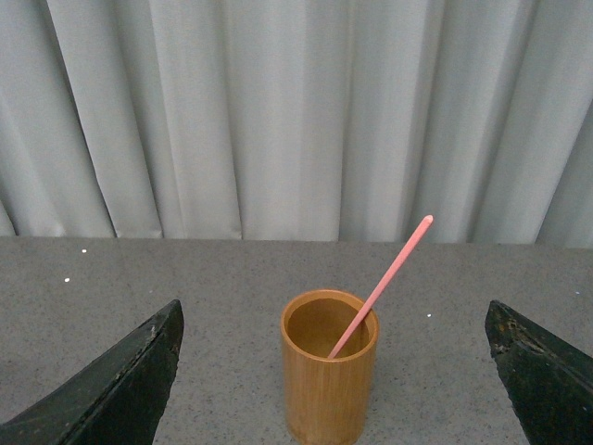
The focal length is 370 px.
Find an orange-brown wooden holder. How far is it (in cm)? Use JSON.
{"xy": [326, 389], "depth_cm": 29.5}
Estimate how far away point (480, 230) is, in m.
0.69
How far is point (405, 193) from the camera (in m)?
0.62
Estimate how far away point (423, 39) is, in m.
0.49
